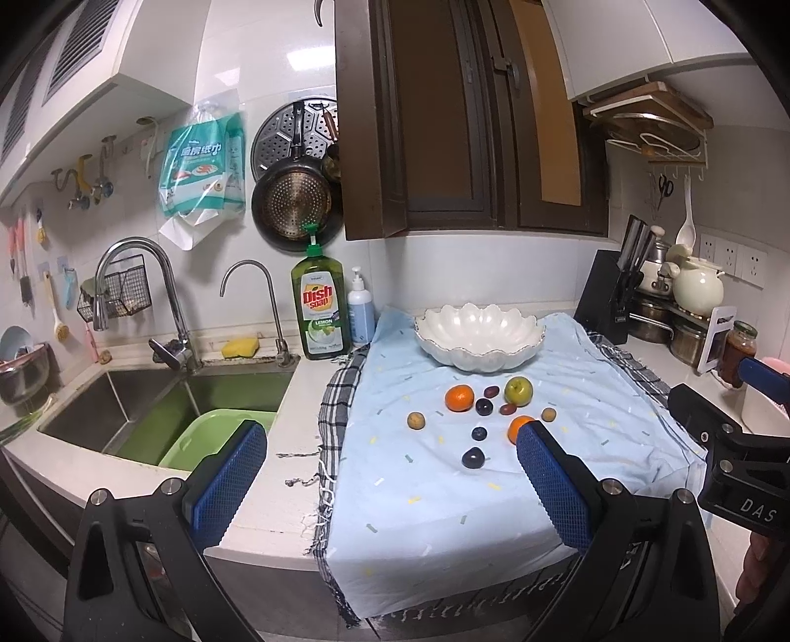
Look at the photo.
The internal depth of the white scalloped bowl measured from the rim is 0.060 m.
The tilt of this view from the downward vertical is 70°.
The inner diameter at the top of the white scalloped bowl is 0.266 m.
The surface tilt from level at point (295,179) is 89°.
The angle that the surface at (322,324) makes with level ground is 89°.
